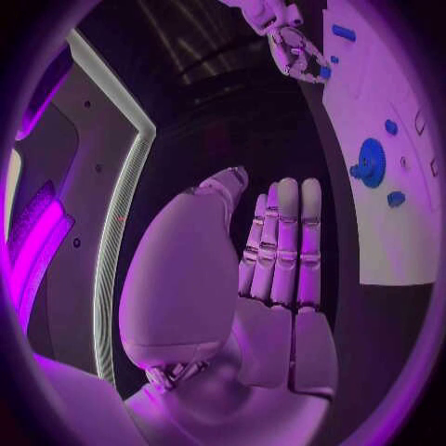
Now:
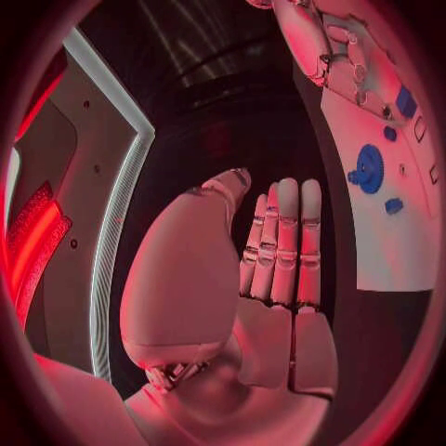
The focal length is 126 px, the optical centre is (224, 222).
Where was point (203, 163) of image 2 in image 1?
[205, 160]
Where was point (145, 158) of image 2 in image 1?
[147, 156]
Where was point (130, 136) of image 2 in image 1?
[131, 134]
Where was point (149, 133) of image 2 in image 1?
[150, 131]
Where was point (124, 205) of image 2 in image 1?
[125, 204]
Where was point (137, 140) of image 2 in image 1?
[138, 139]
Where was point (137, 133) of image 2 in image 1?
[138, 132]
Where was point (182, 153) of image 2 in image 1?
[183, 151]
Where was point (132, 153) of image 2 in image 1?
[133, 152]
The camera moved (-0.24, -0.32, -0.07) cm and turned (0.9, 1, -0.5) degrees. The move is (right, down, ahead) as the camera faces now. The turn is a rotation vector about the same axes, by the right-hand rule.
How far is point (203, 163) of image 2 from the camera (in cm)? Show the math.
In image 1: (205, 160)
Lens distortion: too large to triangulate
Depth ≈ 91.0 cm
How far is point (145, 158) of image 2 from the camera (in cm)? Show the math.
In image 1: (147, 156)
Lens distortion: too large to triangulate
Depth ≈ 136.0 cm
